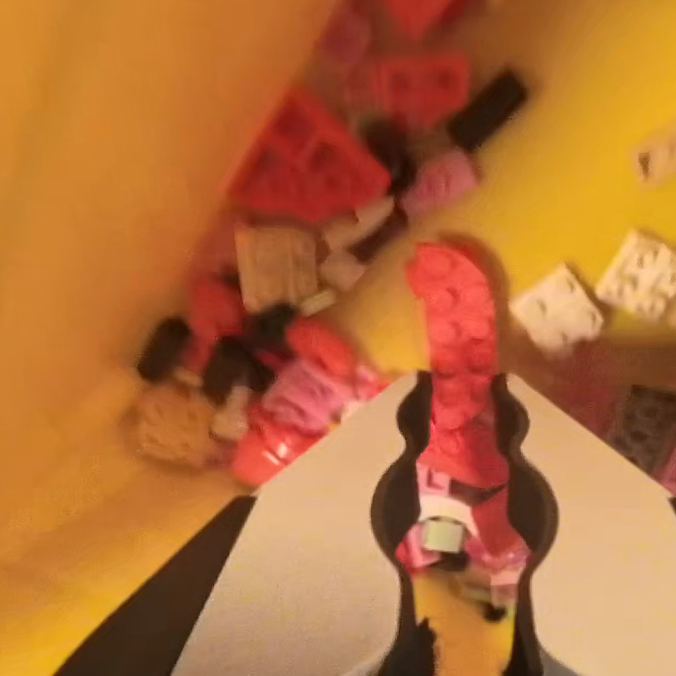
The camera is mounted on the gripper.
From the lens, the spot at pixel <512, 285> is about 13.9 centimetres away.
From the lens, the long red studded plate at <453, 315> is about 13.7 centimetres away.
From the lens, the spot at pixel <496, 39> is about 12.1 centimetres away.
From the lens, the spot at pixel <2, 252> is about 7.3 centimetres away.
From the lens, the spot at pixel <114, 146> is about 8.1 centimetres away.
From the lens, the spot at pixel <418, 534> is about 16.5 centimetres away.
